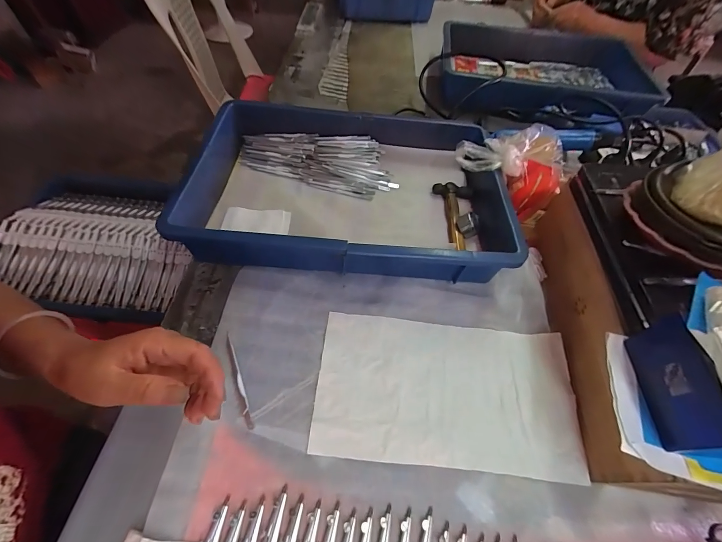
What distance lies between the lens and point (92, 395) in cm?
23.4

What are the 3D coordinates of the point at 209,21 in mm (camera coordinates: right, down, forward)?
(-928, -1524, 1911)

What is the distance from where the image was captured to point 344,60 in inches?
31.13

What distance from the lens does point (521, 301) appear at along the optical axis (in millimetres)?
411

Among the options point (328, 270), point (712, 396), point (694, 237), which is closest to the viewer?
point (712, 396)

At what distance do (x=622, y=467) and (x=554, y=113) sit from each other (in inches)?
22.67

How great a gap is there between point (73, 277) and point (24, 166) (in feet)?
4.91

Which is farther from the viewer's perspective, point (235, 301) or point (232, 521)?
point (235, 301)

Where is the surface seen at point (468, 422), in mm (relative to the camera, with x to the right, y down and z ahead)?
(111, 157, 323)

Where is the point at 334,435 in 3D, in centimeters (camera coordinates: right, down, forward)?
(-2.7, 16.3, 31.0)

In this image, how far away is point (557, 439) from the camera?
32.1 centimetres

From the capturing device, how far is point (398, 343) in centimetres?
37.0

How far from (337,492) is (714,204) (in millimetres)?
410

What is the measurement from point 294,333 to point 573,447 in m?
0.32

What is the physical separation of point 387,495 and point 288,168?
0.47 m

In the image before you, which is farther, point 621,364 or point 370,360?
point 370,360

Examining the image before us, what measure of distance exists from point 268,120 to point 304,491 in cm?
51.9

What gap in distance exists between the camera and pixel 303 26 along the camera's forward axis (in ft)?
2.86

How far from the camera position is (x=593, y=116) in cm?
58.3

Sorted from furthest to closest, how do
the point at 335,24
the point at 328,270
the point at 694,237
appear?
the point at 335,24 > the point at 328,270 > the point at 694,237

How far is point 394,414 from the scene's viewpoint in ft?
1.05

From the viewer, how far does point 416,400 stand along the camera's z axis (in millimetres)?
332

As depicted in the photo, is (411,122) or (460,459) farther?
(411,122)
